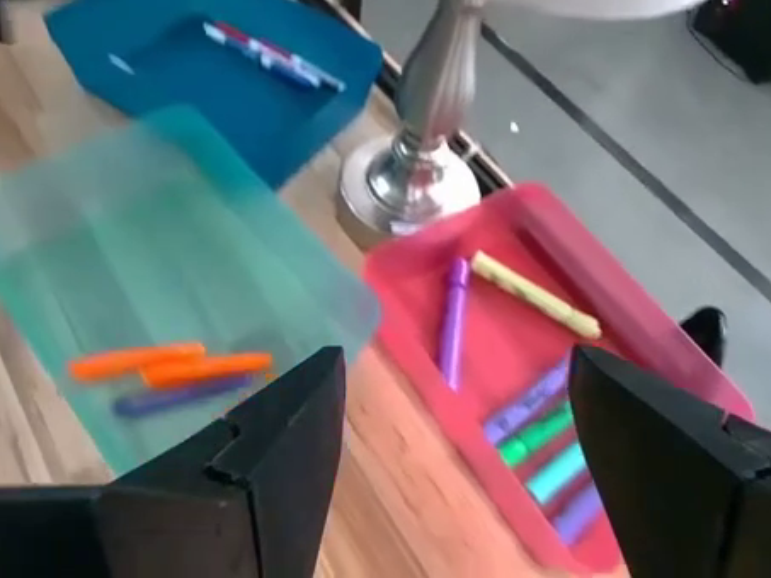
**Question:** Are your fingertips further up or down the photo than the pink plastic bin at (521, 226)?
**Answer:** down

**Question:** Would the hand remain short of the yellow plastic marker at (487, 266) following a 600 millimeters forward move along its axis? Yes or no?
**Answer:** no

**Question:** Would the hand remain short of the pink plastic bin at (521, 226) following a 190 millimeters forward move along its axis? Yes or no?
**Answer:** yes

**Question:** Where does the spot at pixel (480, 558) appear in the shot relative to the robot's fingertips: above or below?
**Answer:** below

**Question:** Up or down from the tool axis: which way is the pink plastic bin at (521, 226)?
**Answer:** down

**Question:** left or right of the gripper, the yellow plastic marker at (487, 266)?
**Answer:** right

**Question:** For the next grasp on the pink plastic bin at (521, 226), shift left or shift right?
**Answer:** right

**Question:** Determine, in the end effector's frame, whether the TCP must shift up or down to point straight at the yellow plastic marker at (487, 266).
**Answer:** down

